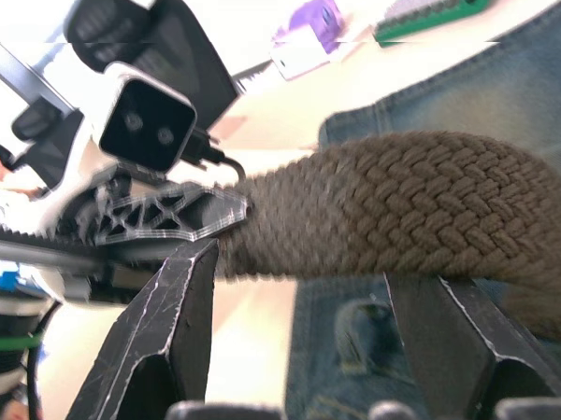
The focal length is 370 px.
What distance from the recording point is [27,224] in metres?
0.19

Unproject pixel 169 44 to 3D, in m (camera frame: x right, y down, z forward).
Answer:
(-0.275, -0.412, 0.899)

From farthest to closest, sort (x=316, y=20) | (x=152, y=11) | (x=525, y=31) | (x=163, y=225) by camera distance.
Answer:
(x=152, y=11), (x=316, y=20), (x=525, y=31), (x=163, y=225)

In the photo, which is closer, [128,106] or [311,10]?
[128,106]

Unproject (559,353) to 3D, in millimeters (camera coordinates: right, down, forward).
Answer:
(81, 42, 106)

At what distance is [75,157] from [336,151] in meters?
0.18

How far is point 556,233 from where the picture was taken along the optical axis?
3.06 inches

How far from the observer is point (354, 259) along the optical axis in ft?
0.26

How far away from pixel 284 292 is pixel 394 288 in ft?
0.62

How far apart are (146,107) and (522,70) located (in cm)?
28.8

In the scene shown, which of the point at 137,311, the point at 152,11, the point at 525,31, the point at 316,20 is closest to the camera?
the point at 137,311

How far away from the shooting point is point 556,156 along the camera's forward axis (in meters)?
0.22

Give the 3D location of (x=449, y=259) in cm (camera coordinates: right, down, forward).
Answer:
(3.4, 1.0, 7.3)

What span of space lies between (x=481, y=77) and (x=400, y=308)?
29.6 cm

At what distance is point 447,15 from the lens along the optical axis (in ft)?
1.37

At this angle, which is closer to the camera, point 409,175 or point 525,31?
point 409,175

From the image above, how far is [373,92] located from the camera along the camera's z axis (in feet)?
1.38

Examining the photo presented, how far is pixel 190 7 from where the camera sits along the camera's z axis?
0.85 metres

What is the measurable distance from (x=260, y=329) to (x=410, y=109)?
242 millimetres

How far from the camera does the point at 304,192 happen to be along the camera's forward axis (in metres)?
0.09

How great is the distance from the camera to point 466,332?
0.212 feet

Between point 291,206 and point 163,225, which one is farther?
point 163,225

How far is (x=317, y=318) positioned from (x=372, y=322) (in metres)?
0.04
